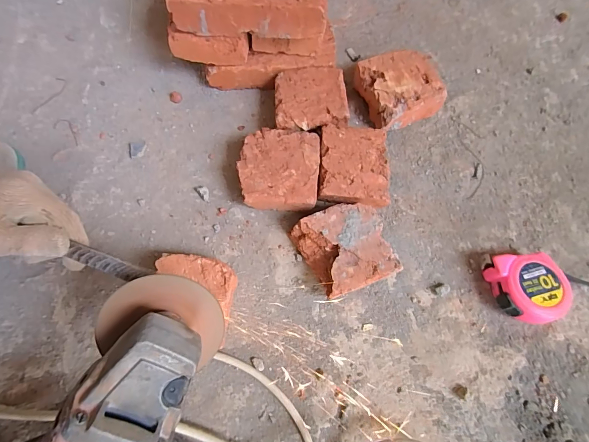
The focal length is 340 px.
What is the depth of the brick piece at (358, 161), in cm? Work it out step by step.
Edge pixels: (353, 126), (353, 203)
Physical size ≈ 10.8 cm
Apparent size = 203 - 126 = 77 px
Depth = focal length × physical size / apparent size = 340 × 10.8 / 77 = 47.7 cm
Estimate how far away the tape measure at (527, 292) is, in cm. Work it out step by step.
Edge pixels: (484, 279), (569, 280)
Physical size ≈ 11.0 cm
Apparent size = √((569 - 484)² + (280 - 279)²) = 85 px
Depth = focal length × physical size / apparent size = 340 × 11.0 / 85 = 44.0 cm
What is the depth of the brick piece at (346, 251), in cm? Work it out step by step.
Edge pixels: (303, 259), (382, 222)
Physical size ≈ 11.4 cm
Apparent size = √((382 - 303)² + (259 - 222)²) = 87 px
Depth = focal length × physical size / apparent size = 340 × 11.4 / 87 = 44.6 cm
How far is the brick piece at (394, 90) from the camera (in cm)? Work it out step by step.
Edge pixels: (364, 100), (437, 70)
Physical size ≈ 12.0 cm
Apparent size = √((437 - 364)² + (100 - 70)²) = 79 px
Depth = focal length × physical size / apparent size = 340 × 12.0 / 79 = 51.6 cm
